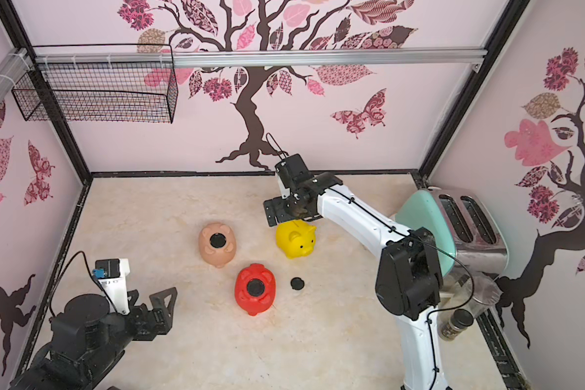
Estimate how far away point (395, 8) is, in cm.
87.7
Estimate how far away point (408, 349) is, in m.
0.63
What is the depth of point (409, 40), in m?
0.94
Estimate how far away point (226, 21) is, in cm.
89.1
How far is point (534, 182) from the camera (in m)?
0.82
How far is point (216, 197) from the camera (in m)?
1.17
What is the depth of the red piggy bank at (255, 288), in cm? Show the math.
Edge pixels: (234, 288), (276, 288)
Physical span ≈ 10.4 cm
Span in the image = 276 − 234 = 42 px
Focal length ≈ 360 px
Distance = focal length × physical span ÷ span in the image = 360 × 10.4 ÷ 42 = 89.1 cm
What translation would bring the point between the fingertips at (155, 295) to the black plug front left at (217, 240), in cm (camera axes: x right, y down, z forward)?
9.9, -7.9, 26.8
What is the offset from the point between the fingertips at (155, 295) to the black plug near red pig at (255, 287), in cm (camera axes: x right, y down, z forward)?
19.6, 2.6, 18.3
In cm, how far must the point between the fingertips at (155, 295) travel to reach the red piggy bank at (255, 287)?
27.0
